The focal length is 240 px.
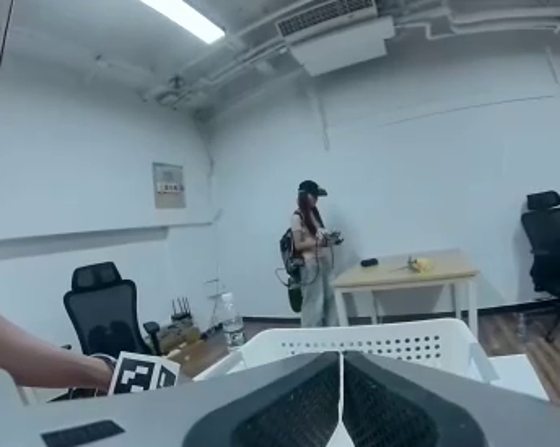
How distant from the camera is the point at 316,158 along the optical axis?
9.000 feet

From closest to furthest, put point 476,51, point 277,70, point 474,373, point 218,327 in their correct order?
point 474,373 < point 476,51 < point 277,70 < point 218,327

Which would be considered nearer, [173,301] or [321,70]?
[321,70]

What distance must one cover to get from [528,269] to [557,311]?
0.519 m

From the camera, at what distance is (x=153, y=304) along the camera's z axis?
106.32 inches

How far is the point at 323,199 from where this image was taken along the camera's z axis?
272.2 cm

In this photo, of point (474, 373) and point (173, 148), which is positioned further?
point (173, 148)

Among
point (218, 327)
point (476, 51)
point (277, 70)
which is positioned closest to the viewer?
point (476, 51)

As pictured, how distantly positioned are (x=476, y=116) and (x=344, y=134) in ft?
4.557

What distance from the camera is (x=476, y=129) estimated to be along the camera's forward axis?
181.5 centimetres

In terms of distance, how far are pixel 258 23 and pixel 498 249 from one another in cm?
301.8

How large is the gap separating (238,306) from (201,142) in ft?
7.896

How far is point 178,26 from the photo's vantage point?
2.107 meters

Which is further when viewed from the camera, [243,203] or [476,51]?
[243,203]

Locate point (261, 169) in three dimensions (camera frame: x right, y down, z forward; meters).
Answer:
(-0.247, -0.678, 3.152)

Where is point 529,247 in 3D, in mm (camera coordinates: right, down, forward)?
(2301, 218, 1564)

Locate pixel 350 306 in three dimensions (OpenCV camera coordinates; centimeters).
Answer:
(75.7, 92.4, 255.6)

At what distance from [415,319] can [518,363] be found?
2.133 meters

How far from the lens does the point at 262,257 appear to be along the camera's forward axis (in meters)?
3.206

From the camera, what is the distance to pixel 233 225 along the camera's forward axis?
3433 millimetres

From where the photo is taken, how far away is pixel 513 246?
165.7cm

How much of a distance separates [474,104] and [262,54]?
225.6 cm

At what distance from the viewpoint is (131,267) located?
2.576 meters
